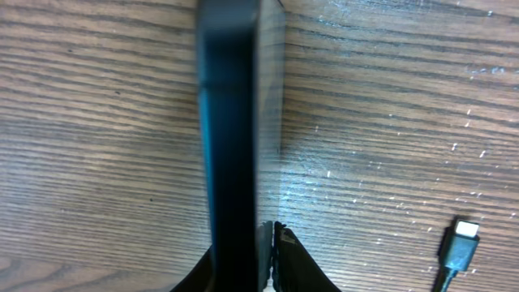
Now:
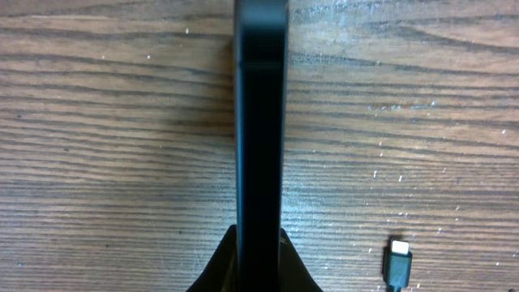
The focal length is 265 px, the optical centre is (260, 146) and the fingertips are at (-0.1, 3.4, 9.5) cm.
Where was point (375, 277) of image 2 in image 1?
[429, 258]
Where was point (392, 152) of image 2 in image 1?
[481, 123]
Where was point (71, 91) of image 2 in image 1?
[128, 25]
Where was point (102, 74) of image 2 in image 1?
[164, 6]
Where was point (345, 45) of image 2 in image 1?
out of view
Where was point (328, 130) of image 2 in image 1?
[412, 91]
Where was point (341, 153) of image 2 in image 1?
[421, 120]
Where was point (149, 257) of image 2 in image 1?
[193, 215]
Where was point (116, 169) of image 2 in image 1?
[168, 119]
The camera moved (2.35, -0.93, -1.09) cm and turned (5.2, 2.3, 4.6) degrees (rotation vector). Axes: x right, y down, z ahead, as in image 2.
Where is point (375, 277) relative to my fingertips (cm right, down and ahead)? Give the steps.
Same point in image 1: (429, 258)
Lens distortion: small
Corrected for the turn = (429, 258) rotated by (-5.2, -2.3, -4.6) degrees = (430, 270)
Disparity in x = 430 − 375 = 55 px
Pixels from centre = 430 − 260 = 170 px
Depth = (focal length × move right − pixels from centre × move ahead) ÷ disparity = (265 × 2.35 − 170 × (-1.09)) ÷ 55 = (622.75 − (-185.3)) ÷ 55 = 808.05 ÷ 55 = 14.7 cm
Right of the camera ≈ 6.5 cm
Down from the camera ≈ 7.4 cm
From the fingertips = (right, down, depth) − fingertips = (6.5, 7.4, 14.7) − (-0.1, 3.4, 9.5) = (6.6, 4.0, 5.2) cm
Between the fingers? no
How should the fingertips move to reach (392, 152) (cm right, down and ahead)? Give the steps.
Same point in image 1: (481, 123)
Lens distortion: small
Corrected for the turn = (481, 123) rotated by (-5.2, -2.3, -4.6) degrees = (461, 131)
Disparity in x = 461 − 392 = 69 px
Pixels from centre = 461 − 260 = 201 px
Depth = (focal length × move right − pixels from centre × move ahead) ÷ disparity = (265 × 2.35 − 201 × (-1.09)) ÷ 69 = (622.75 − (-219.09)) ÷ 69 = 841.84 ÷ 69 = 12.2 cm
Right of the camera = (x − centre x) × depth ÷ focal length = (392 − 260) × 12.2 ÷ 265 = 6.1 cm
Down from the camera = (y − centre y) × depth ÷ focal length = (152 − 146) × 12.2 ÷ 265 = 0.3 cm
From the fingertips = (right, down, depth) − fingertips = (6.1, 0.3, 12.2) − (-0.1, 3.4, 9.5) = (6.2, -3.1, 2.7) cm
Between the fingers? no
